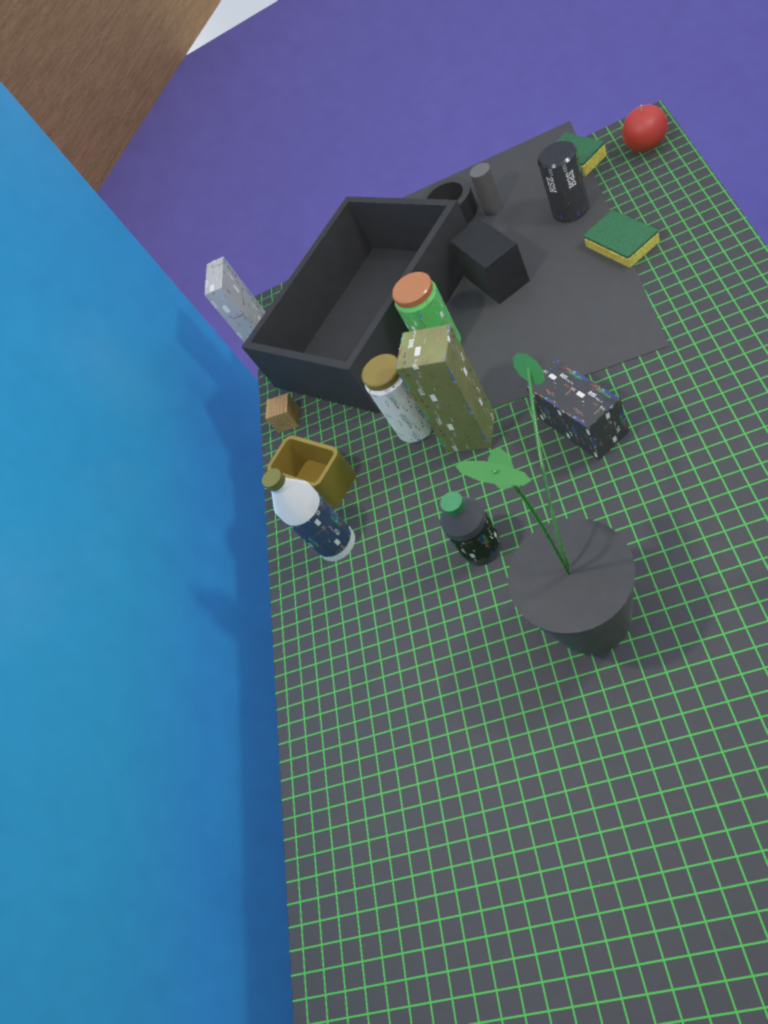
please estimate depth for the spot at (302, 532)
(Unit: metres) Around 1.10m.
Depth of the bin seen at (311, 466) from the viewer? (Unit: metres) Around 1.29m.
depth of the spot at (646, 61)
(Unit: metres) Around 2.95m.
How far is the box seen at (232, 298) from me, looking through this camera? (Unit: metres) Around 1.39m.
